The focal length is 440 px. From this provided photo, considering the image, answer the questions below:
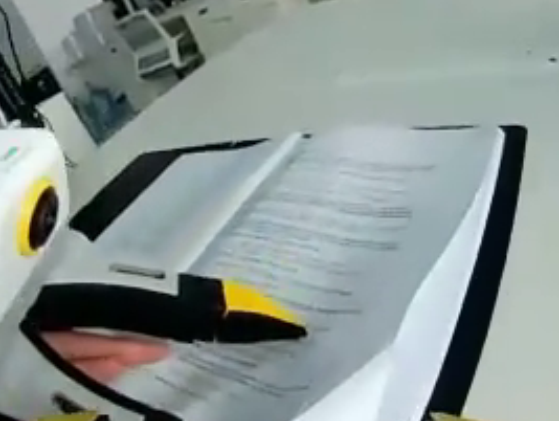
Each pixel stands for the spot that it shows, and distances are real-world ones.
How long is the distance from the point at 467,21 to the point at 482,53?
0.138 metres

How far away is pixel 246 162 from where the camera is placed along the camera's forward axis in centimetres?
41.6

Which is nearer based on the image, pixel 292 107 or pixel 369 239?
pixel 369 239

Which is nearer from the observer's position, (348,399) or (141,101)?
(348,399)

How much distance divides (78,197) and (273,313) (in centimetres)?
45.8

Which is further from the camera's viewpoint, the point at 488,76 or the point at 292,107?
the point at 292,107

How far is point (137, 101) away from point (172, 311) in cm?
381.1

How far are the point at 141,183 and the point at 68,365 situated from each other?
1.254 feet

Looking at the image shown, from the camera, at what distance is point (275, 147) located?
0.406 metres

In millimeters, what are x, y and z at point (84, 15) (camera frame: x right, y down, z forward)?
(-1688, -1744, 3358)

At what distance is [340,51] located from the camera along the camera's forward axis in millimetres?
624

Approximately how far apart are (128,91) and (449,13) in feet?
11.550

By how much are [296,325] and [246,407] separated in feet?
0.158

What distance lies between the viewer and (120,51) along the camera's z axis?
3.364m

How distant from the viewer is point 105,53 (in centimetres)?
349.7

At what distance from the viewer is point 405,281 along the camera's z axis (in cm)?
22.3

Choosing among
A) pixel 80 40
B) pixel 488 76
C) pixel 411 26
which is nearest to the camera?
pixel 488 76

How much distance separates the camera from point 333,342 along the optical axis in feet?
0.675

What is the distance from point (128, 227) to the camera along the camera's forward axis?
0.422 m

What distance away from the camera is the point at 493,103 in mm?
347

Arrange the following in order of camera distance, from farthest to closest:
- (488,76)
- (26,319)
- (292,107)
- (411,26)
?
(411,26) → (292,107) → (488,76) → (26,319)

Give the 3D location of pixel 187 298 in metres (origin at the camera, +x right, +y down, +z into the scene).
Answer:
(-0.042, 0.041, 0.198)

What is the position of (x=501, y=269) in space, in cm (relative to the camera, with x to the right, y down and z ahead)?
(11.7, 3.0, 21.0)
